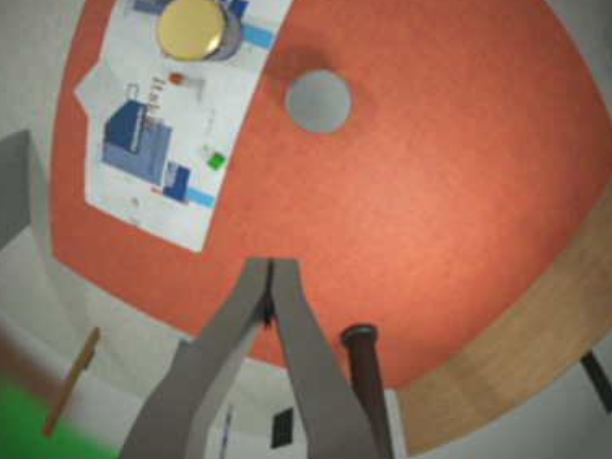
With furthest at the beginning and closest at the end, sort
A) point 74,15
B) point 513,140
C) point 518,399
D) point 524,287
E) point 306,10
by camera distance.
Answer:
1. point 74,15
2. point 524,287
3. point 518,399
4. point 513,140
5. point 306,10

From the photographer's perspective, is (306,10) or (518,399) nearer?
(306,10)

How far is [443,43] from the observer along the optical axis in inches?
11.51

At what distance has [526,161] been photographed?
0.390 m

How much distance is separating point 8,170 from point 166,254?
161.1 centimetres

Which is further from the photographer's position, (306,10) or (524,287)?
(524,287)

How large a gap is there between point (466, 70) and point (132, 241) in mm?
657

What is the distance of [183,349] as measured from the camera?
188.8cm

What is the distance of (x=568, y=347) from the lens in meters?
0.404

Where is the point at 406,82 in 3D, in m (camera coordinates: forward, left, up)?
(0.328, -0.142, 0.199)

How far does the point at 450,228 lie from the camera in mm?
463

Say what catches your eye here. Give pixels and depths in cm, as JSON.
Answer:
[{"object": "plug", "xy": [179, 80], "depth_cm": 30.9}, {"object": "tile", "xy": [100, 95], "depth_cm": 31.6}, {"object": "can", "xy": [199, 30], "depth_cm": 20.0}]

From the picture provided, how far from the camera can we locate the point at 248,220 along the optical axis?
1.467ft

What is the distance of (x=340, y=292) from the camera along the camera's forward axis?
54.1 centimetres

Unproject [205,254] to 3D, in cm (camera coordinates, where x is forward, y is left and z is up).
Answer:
(48.8, 18.4, -4.9)

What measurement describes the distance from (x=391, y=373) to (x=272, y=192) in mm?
688

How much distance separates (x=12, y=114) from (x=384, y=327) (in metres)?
2.255

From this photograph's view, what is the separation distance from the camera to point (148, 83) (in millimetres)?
318
